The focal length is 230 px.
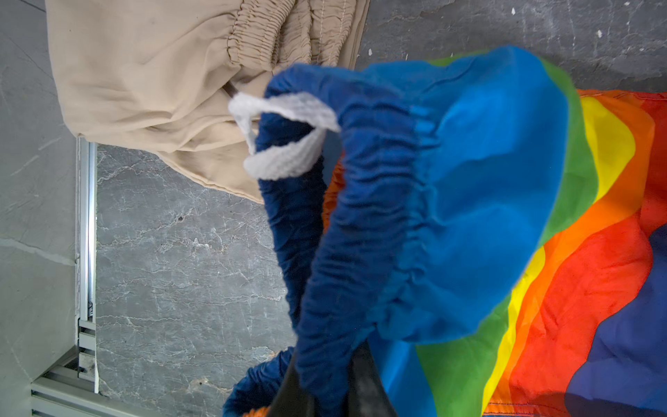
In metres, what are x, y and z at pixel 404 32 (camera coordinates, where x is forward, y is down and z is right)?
(0.210, -0.141, 0.064)

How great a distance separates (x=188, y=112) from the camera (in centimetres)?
20.0

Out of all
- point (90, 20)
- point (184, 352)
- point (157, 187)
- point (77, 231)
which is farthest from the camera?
point (77, 231)

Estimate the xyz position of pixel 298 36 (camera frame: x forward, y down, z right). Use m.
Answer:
(0.198, -0.129, -0.029)

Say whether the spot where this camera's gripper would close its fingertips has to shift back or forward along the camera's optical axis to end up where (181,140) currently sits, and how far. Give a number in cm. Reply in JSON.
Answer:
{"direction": "forward", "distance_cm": 11.2}

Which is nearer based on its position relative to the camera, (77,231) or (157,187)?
(157,187)

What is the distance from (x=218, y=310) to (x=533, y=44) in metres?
0.40

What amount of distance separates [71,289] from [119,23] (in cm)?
35.7

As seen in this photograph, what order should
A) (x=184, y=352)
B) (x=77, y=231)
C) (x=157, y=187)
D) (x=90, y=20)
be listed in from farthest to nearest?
(x=77, y=231) > (x=184, y=352) > (x=157, y=187) > (x=90, y=20)

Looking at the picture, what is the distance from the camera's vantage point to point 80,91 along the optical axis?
0.20 m

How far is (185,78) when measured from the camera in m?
0.19

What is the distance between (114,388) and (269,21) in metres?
0.45

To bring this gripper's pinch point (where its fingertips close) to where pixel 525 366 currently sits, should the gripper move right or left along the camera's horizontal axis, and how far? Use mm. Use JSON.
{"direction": "right", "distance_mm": 185}

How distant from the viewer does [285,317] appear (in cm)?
26.3

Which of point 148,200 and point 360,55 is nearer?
point 360,55

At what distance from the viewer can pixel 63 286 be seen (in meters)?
0.33

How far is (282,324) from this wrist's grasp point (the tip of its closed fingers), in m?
0.20

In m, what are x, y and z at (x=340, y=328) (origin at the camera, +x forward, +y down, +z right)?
(0.060, 0.031, 0.002)

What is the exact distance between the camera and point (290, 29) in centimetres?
19.5

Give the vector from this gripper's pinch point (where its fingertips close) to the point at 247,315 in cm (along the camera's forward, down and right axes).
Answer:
(17.4, 7.3, -9.7)

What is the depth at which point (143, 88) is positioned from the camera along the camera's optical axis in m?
0.20

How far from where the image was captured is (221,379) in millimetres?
284

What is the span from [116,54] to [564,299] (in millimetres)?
447

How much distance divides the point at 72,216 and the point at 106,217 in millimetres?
112

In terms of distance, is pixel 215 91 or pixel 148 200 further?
pixel 148 200

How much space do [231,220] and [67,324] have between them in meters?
0.32

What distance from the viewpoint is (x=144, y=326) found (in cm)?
28.6
